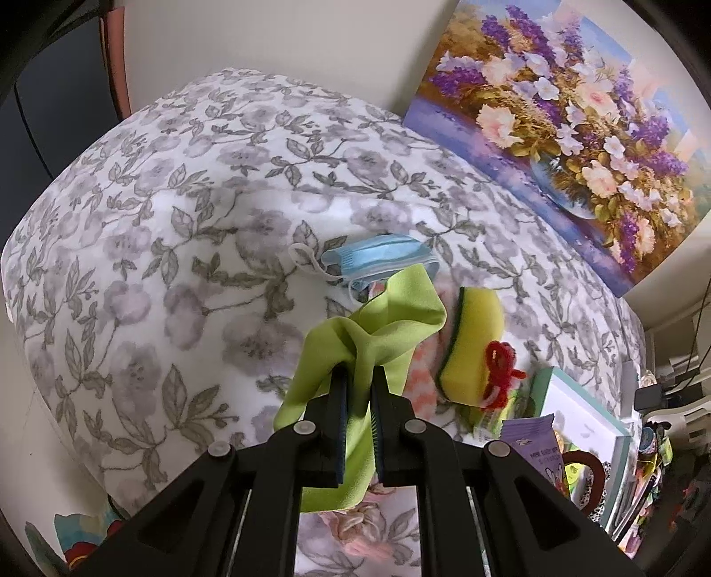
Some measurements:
(1) Compute the norm of the vector from the blue face mask located at column 377, row 257 to pixel column 135, row 221. It may not be in the frame, in which case answer 'unknown'.
Solution: 29.1cm
(2) Locate a yellow sponge with one point. It may not be in the frame, in which case answer 'unknown'.
Solution: column 475, row 341
(3) Say whether the floral blanket located at column 177, row 199 sits closer to the lens than pixel column 263, row 140 does. It may not be in the frame, in which case answer 'unknown'.
Solution: yep
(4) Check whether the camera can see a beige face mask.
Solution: nope
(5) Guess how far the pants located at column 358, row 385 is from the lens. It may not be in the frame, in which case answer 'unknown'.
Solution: unknown
